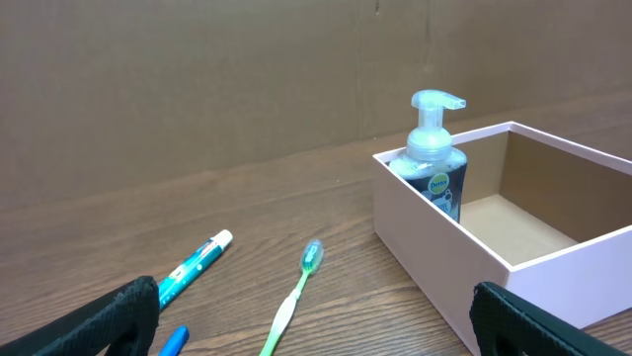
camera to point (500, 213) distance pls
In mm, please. 393 millimeters
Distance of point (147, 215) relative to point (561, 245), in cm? 53.7 centimeters
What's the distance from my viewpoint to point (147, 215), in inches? 19.1 inches
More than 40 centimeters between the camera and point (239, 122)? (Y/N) Y
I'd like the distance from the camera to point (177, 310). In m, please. 0.316 meters
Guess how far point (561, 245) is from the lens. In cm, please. 33.4 centimeters
